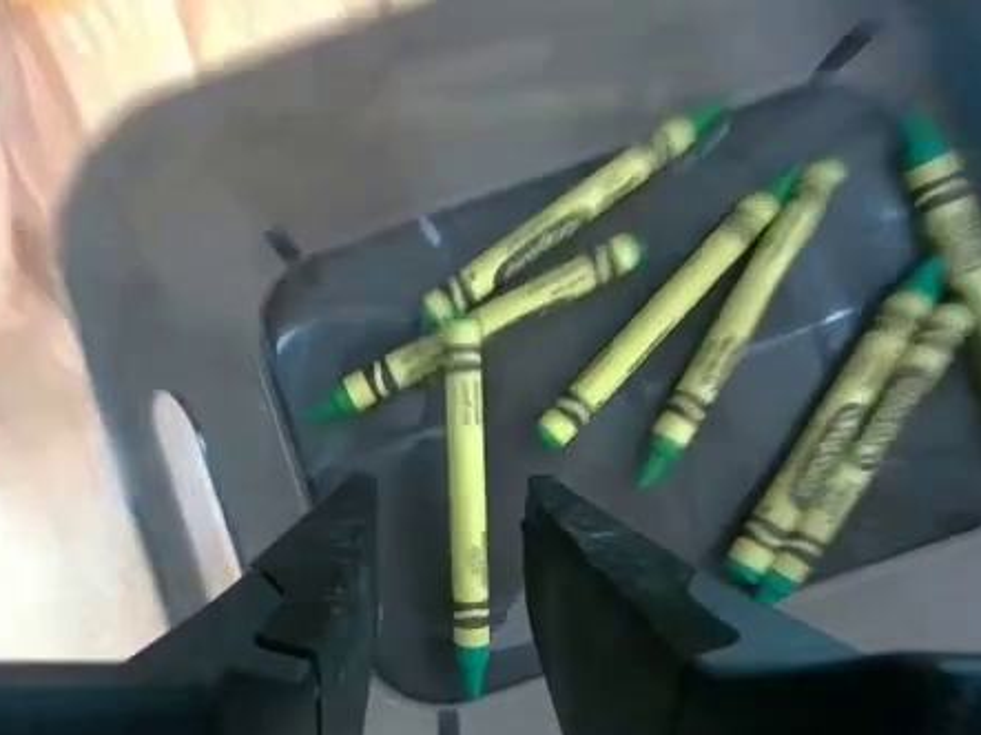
**What left-right shift would put the TCP in line with the yellow-green crayon at pixel column 944, row 200? No need to be exact.**
5 in right.

**The olive-yellow crayon at pixel column 791, row 231: left or right of the hand?**
Right.

**Ignoring left-right and up-down, how far ahead of the fingers along the gripper's axis is the yellow-green crayon at pixel column 944, row 200? No need to be exact.**
3 in.

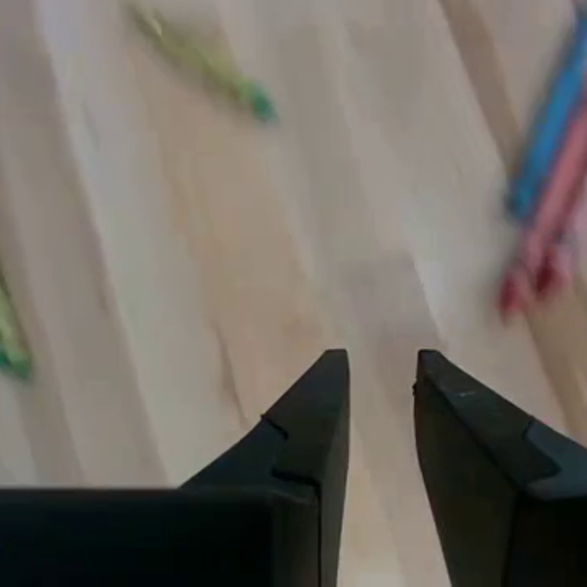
**What left-right shift would put the TCP in line with the blue crayon? No need to be exact.**
3 in right.

**Ignoring left-right and up-down, how far ahead of the fingers along the gripper's axis is the blue crayon? No need to be exact.**
4 in.

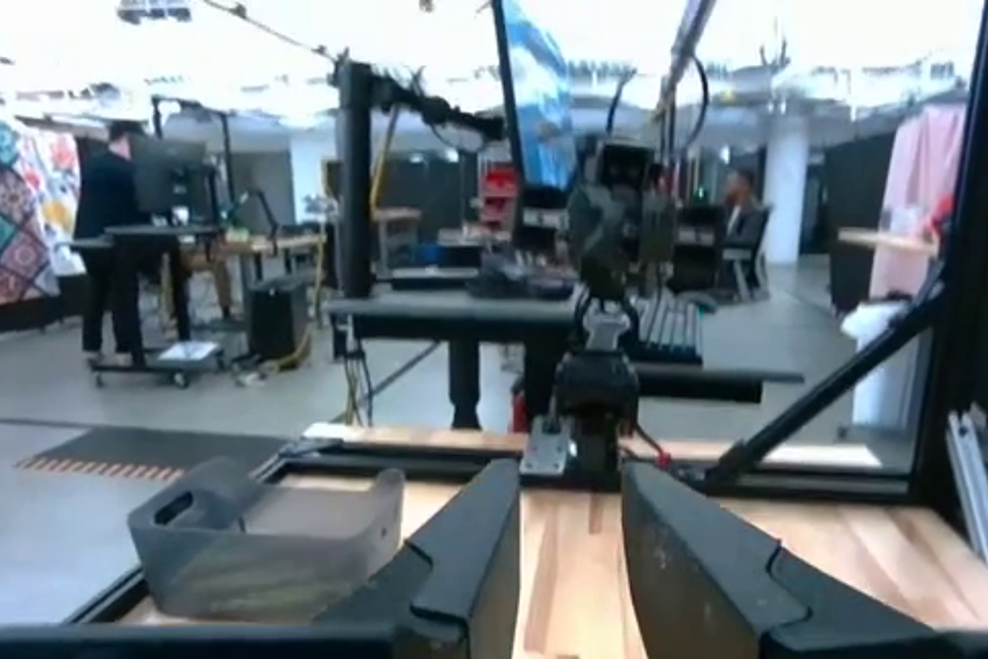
**What left-right shift would put the TCP in line with the grey bin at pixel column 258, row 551? No need to be exact.**
8 in left.

**Ignoring left-right and up-down, how far ahead of the fingers along the gripper's axis is the grey bin? No need to be exact.**
12 in.

